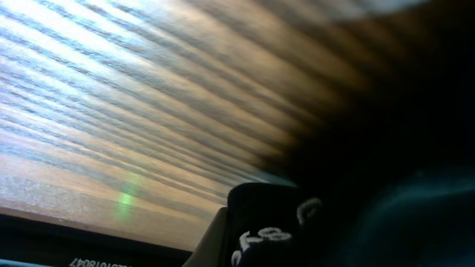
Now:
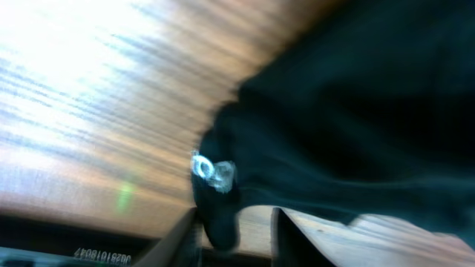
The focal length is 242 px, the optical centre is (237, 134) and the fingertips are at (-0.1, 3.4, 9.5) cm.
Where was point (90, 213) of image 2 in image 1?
[88, 221]
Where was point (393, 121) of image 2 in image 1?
out of view
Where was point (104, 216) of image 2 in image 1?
[104, 225]
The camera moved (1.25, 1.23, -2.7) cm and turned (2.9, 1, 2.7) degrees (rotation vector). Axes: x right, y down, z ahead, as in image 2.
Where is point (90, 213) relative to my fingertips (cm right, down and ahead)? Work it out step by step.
Same point in image 1: (88, 221)
Lens distortion: small
Corrected for the turn = (88, 221) rotated by (-2.9, -1, -2.7) degrees = (84, 243)
Parallax in y = 243 - 213 = 30 px
Pixels from centre = 243 - 134 = 109 px
Depth = (focal length * move down - pixels from centre * move ahead) / parallax = (242 * 1.23 - 109 * (-2.7)) / 30 = (297.66 - (-294.3)) / 30 = 591.96 / 30 = 19.7 cm
Right of the camera: about -12.2 cm
Down from the camera: about 6.5 cm
From the fingertips = (right, down, depth) - fingertips = (-12.2, 6.5, 19.7) - (-0.1, 3.4, 9.5) = (-12.1, 3.1, 10.2) cm
Is that point where the fingertips would close? no
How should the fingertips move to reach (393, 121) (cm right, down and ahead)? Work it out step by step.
Same point in image 1: out of view, so can't triangulate
Depth: about 10.5 cm
Right of the camera = (x - centre x) * depth / focal length = (393 - 237) * 10.5 / 242 = 6.8 cm
Down from the camera = (y - centre y) * depth / focal length = (121 - 134) * 10.5 / 242 = -0.6 cm
From the fingertips = (right, down, depth) - fingertips = (6.8, -0.6, 10.5) - (-0.1, 3.4, 9.5) = (6.9, -4.0, 1.0) cm
Is that point where the fingertips would close? no
